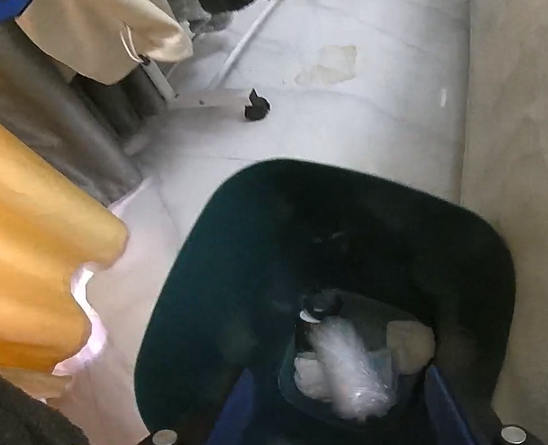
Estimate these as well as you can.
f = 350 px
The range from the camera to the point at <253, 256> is 0.329 meters.
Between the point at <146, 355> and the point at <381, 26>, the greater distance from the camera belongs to the point at <381, 26>.
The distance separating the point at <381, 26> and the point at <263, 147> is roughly 0.448 meters.
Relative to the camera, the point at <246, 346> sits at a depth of 0.365 meters.
